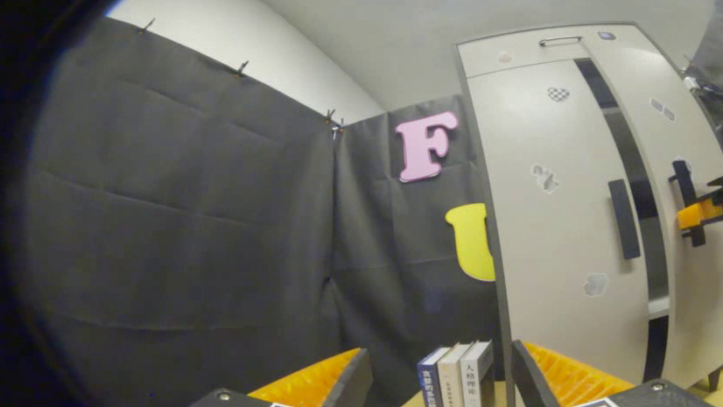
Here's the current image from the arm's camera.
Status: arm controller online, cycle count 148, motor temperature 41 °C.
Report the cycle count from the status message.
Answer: The cycle count is 148.
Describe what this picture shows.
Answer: A wide-angle view from a gripper shows a pale cabinet with stickers, a few upright books, and large decorative letters on dark fabric hung across the walls.
What distance separates the beige shoe cabinet at <558, 244> from the camera?
Answer: approximately 388 millimetres
Depth reading at the surface at <257, 306>?
Answer: approximately 846 millimetres
how much further back is the surface at <347, 44> compared to the surface at <316, 343>
Answer: approximately 1052 millimetres
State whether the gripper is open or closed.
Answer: Open
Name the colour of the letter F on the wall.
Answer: Pink
